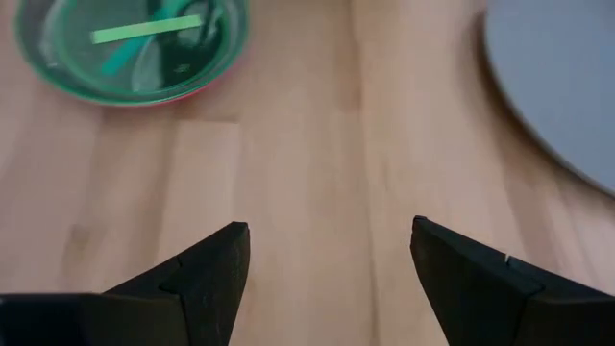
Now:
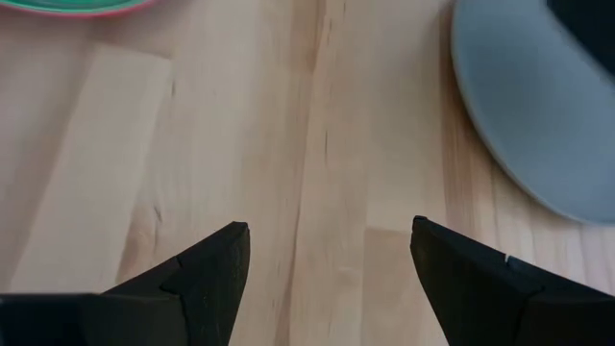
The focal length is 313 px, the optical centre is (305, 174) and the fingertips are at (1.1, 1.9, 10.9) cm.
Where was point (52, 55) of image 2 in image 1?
[148, 136]
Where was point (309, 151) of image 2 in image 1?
[371, 182]
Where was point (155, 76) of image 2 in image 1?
[227, 139]
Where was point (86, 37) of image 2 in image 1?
[170, 117]
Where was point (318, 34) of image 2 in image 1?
[360, 75]
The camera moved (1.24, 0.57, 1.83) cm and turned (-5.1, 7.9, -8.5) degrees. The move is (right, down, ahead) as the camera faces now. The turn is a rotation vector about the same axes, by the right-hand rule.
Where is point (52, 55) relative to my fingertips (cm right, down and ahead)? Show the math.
In image 1: (148, 136)
Lens distortion: small
Without the rotation = (148, 136) rotated by (5.1, -7.9, 8.5) degrees = (97, 74)
Disparity in x = 97 - 52 = 45 px
Pixels from centre = 97 - 305 = -208 px
Depth = (focal length * move right - pixels from centre * move ahead) / disparity = (313 * 1.24 - (-208) * 1.83) / 45 = (388.12 - (-380.64)) / 45 = 768.76 / 45 = 17.1 cm
Right of the camera ~ -14.0 cm
Down from the camera ~ -6.6 cm
Offset = (right, down, depth) - fingertips = (-14.0, -6.6, 17.1) - (1.1, 1.9, 10.9) = (-15.1, -8.5, 6.2) cm
Between the fingers? no
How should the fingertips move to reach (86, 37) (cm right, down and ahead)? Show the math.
In image 1: (170, 117)
Lens distortion: small
Without the rotation = (170, 117) rotated by (5.1, -7.9, 8.5) degrees = (125, 58)
Disparity in x = 125 - 86 = 39 px
Pixels from centre = 125 - 305 = -180 px
Depth = (focal length * move right - pixels from centre * move ahead) / disparity = (313 * 1.24 - (-180) * 1.83) / 39 = (388.12 - (-329.4)) / 39 = 717.52 / 39 = 18.4 cm
Right of the camera ~ -13.1 cm
Down from the camera ~ -8.2 cm
Offset = (right, down, depth) - fingertips = (-13.1, -8.2, 18.4) - (1.1, 1.9, 10.9) = (-14.2, -10.1, 7.5) cm
Between the fingers? no
